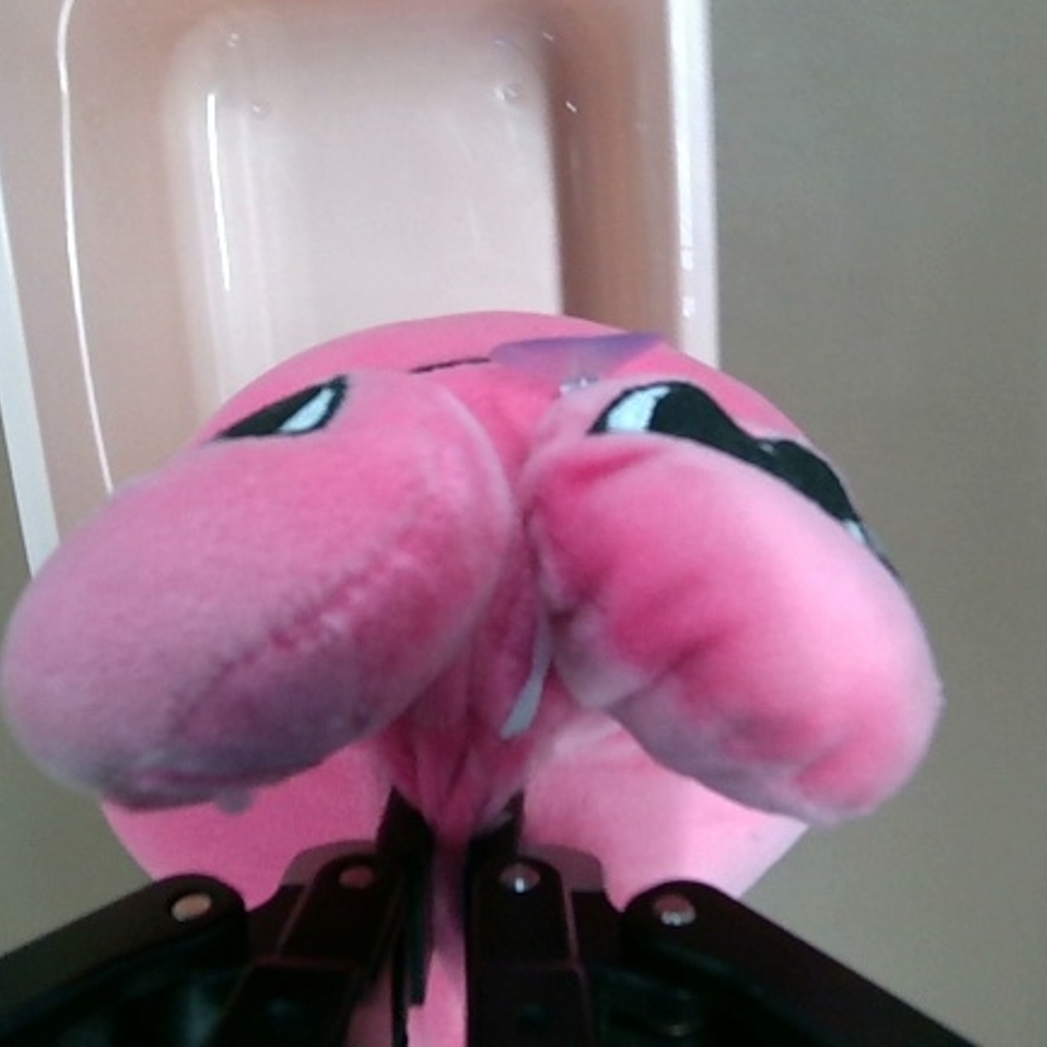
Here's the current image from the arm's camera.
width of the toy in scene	11.0 cm
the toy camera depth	11.9 cm
